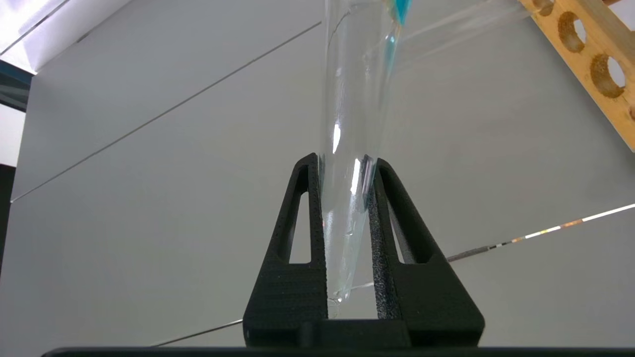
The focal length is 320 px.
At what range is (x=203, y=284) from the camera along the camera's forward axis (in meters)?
0.488

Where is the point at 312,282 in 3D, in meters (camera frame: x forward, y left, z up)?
(0.077, 0.000, -0.026)

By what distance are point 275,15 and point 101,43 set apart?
1.683ft

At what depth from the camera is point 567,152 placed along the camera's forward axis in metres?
0.331

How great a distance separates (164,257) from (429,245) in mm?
541

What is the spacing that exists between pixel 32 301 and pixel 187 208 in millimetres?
426

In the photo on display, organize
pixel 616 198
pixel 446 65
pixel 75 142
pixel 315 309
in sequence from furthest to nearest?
pixel 75 142
pixel 446 65
pixel 616 198
pixel 315 309

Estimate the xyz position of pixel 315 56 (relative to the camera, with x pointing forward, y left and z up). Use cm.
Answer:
(50.2, -0.2, 18.8)

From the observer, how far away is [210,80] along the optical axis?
0.589 metres

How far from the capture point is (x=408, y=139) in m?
0.406

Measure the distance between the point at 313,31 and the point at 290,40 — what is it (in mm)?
43

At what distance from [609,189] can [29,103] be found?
1.214 metres

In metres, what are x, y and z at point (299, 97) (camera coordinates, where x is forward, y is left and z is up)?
(0.495, 0.022, 0.121)

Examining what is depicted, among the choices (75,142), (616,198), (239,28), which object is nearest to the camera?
(616,198)

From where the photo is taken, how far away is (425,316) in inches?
2.65

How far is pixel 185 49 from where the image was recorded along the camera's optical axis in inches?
25.27

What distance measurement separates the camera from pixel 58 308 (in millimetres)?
607

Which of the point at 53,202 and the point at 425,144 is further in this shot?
the point at 53,202

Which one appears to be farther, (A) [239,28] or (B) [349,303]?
(A) [239,28]

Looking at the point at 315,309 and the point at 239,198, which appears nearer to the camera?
the point at 315,309

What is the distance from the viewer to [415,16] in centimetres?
44.5

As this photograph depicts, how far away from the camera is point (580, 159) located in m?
0.325

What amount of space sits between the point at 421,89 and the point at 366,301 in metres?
0.276
